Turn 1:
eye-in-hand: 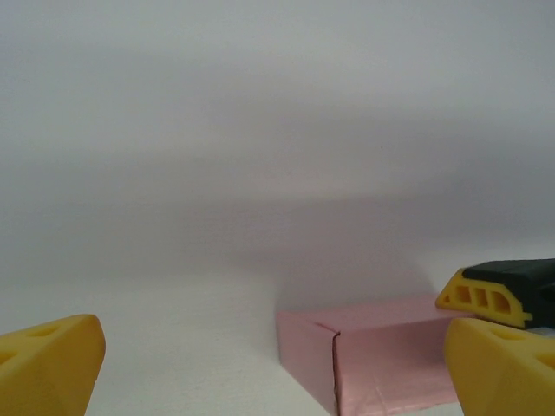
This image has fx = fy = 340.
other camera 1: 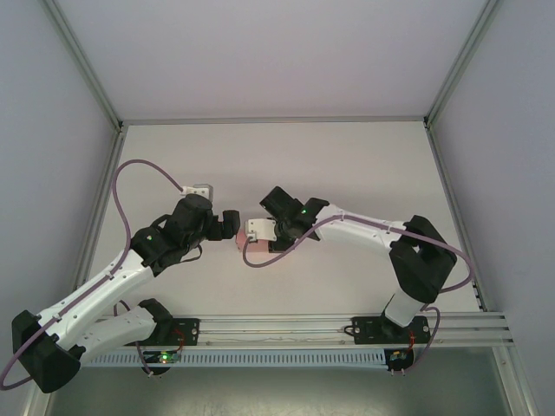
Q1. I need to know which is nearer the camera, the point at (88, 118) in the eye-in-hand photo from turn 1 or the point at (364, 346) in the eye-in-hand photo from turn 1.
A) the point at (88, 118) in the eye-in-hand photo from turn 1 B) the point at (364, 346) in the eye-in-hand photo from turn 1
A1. B)

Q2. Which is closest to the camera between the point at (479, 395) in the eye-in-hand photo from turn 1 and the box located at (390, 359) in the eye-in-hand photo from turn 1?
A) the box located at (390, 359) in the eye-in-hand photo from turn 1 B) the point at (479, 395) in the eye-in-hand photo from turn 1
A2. B)

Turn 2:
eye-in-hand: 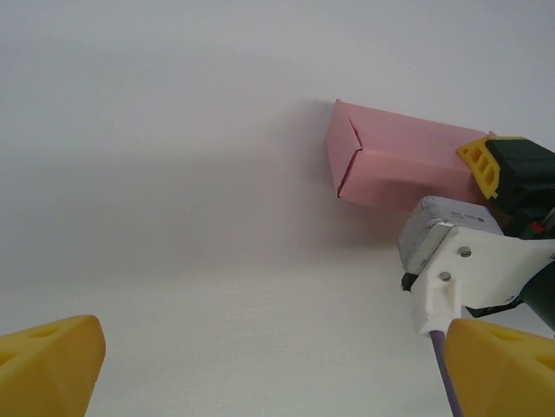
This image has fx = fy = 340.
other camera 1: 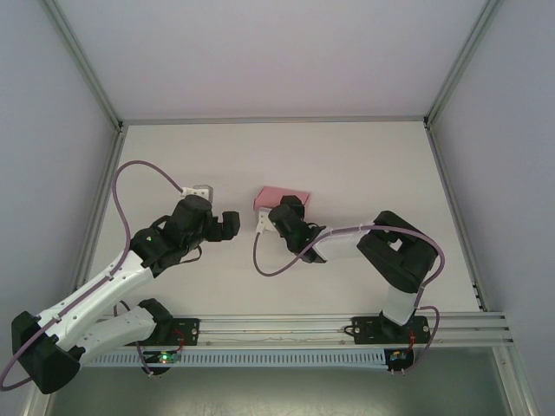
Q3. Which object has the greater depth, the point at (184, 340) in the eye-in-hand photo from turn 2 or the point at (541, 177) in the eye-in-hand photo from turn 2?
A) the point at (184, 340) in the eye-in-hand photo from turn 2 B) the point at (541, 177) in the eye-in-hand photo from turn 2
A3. A)

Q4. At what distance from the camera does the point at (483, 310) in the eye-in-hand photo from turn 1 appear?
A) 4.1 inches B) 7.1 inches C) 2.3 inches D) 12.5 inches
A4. B)

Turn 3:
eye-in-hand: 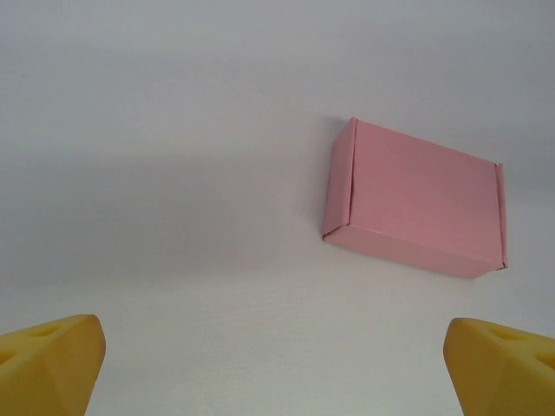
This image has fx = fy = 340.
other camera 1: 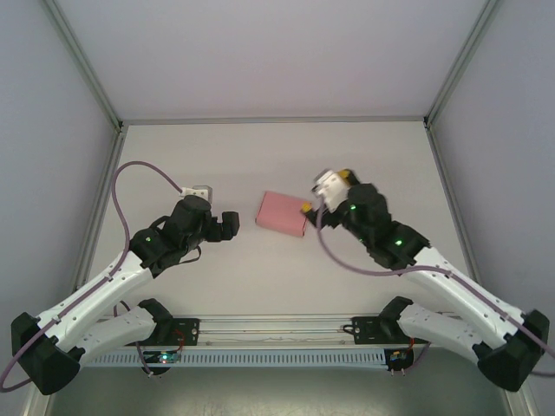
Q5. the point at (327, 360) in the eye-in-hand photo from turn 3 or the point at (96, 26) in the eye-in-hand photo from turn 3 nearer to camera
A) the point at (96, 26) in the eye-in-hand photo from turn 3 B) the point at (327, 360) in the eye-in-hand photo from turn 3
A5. B)

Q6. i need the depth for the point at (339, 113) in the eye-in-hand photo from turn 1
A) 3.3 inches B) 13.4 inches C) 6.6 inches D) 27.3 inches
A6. B)

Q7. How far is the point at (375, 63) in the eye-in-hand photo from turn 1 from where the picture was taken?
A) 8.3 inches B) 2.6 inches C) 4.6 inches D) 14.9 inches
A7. D)

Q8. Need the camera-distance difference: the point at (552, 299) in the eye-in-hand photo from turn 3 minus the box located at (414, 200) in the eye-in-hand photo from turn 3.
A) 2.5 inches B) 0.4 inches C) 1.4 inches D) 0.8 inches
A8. A)

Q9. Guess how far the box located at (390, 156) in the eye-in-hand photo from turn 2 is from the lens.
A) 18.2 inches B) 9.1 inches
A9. B)

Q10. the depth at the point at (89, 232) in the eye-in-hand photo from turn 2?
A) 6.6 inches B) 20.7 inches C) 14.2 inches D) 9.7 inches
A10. D)

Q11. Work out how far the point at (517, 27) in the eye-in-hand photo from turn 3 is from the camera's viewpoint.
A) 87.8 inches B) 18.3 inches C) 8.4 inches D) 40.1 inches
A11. B)

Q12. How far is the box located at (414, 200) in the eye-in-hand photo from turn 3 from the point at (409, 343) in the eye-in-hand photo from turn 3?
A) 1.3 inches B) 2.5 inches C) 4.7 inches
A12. C)

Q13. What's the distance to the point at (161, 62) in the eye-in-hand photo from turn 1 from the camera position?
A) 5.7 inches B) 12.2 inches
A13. B)

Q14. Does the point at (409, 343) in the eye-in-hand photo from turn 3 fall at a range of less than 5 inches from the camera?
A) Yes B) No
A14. B)

